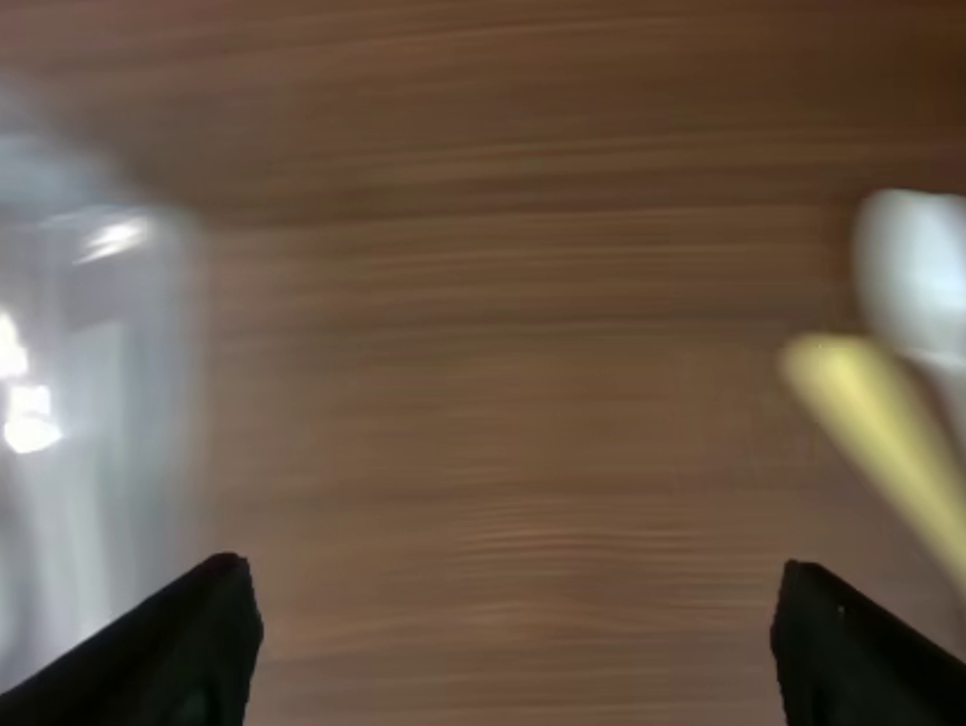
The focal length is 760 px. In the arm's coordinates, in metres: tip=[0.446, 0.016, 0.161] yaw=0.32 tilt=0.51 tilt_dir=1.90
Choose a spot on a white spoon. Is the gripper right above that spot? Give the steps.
White spoon: at (936, 269)
Going straight down, the gripper lands at: (516, 457)
Offset right in the picture ~ 0.144 m
Offset up in the picture ~ 0.066 m
Picture right, in the arm's axes = (cos(yaw), sin(yaw)) = (cos(0.32), sin(0.32)) = (0.949, 0.315)
Picture up, in the arm's axes = (-sin(yaw), cos(yaw)) = (-0.315, 0.949)
Move = offset right * picture right + offset up * picture up = 0.144 * (0.949, 0.315) + 0.066 * (-0.315, 0.949) = (0.116, 0.108) m
Target = tip + move = (0.446, 0.016) + (0.116, 0.108) = (0.562, 0.124) m
Length of the move = sqrt(0.116**2 + 0.108**2) = 0.158 m
Lined up (within 0.02 m)? 0.158 >= 0.02, so no
